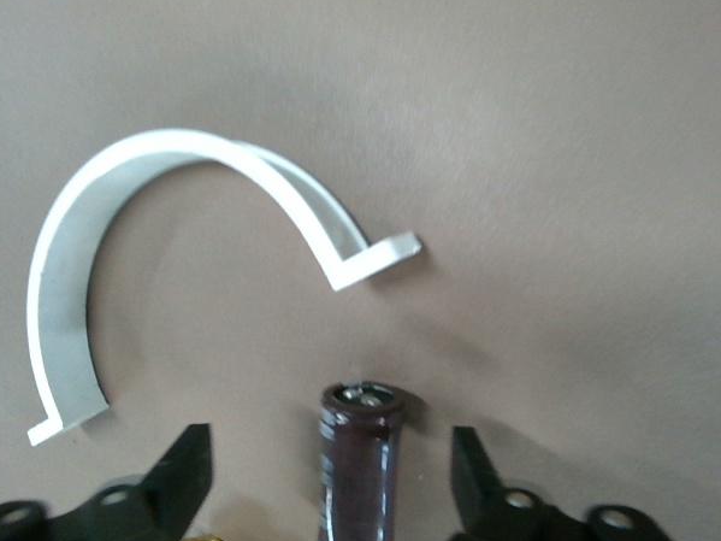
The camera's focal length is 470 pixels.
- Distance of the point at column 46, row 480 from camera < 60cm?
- Yes.
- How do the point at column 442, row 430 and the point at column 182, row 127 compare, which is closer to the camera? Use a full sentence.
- When the point at column 442, row 430 and the point at column 182, row 127 are compared by distance to the camera, the closer is the point at column 442, row 430.
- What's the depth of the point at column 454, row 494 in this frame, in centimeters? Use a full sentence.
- From the viewpoint of this photo, the point at column 454, row 494 is 14.6cm away.
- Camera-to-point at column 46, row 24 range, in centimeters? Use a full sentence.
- The picture puts the point at column 46, row 24 at a depth of 21.8cm.
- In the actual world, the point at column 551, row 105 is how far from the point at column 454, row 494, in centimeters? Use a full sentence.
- Between the point at column 551, row 105 and the point at column 454, row 494, the distance is 12.7cm.
